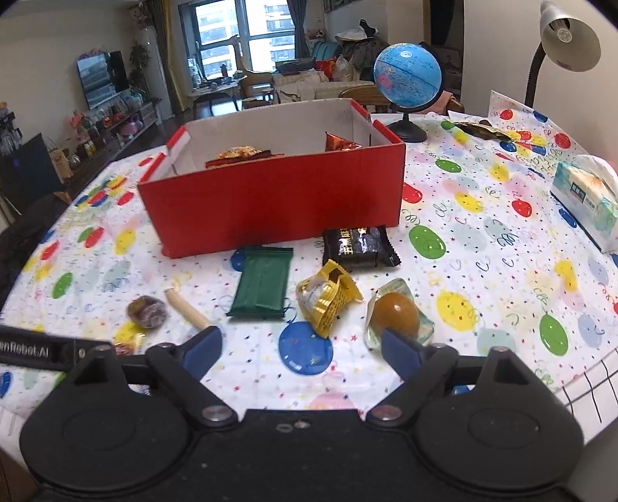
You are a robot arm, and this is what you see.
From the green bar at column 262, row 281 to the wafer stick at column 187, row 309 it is 77 millimetres.
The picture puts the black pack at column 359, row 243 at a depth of 272 millimetres.
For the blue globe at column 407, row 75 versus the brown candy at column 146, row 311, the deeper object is the blue globe.
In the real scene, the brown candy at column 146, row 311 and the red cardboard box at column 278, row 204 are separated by 163 millimetres, point to point.
